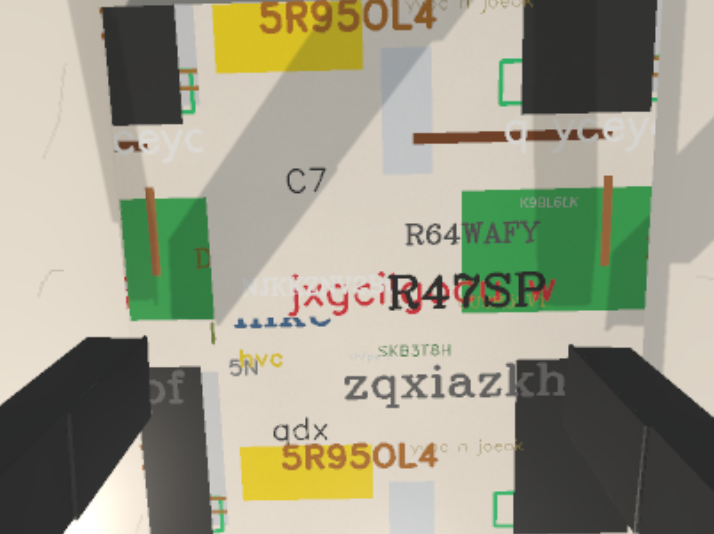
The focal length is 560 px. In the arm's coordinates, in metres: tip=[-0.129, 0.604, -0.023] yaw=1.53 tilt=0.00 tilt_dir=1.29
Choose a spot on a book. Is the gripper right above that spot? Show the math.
Book: at (382, 334)
Going straight down, the gripper lands at: (356, 353)
Offset right in the image ≈ 0.006 m
Offset up in the image ≈ 0.005 m
Image right, in the arm's axes = (cos(yaw), sin(yaw)) = (cos(1.53), sin(1.53)) = (0.041, 0.999)
Image up, in the arm's axes = (-sin(yaw), cos(yaw)) = (-0.999, 0.041)
Move = offset right × image right + offset up × image up = 0.006 × (0.041, 0.999) + 0.005 × (-0.999, 0.041) = (-0.005, 0.006) m
Target = tip + move = (-0.129, 0.604) + (-0.005, 0.006) = (-0.134, 0.610) m
Length of the move = √((-0.005)² + 0.006²) = 0.008 m
Lined up (within 0.02 m)? 0.008 < 0.02, so yes
